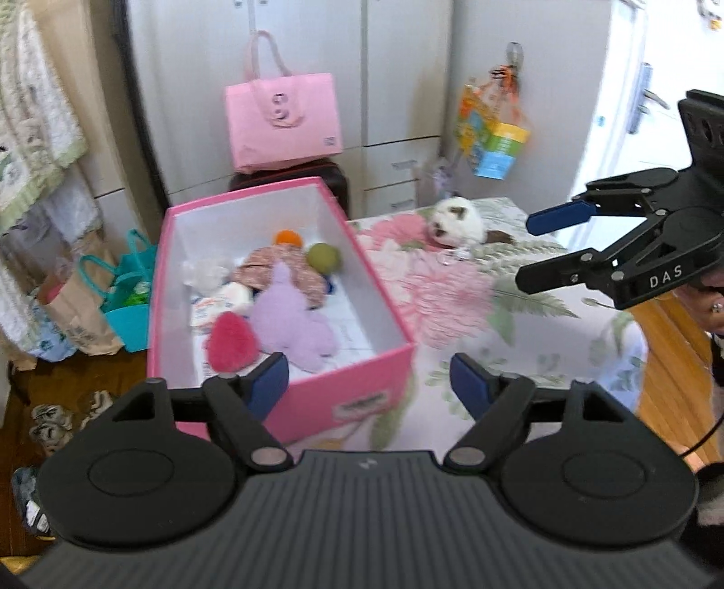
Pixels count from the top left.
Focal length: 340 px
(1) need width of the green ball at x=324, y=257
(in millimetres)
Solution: 45 millimetres
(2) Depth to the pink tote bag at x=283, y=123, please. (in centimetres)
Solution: 85.4 centimetres
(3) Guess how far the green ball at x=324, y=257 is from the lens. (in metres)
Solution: 0.403 metres
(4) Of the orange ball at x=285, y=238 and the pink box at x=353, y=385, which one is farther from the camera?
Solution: The orange ball
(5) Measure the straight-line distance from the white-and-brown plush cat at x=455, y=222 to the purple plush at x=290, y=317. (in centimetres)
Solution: 26.6 centimetres
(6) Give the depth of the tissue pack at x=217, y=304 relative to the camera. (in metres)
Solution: 0.359 metres
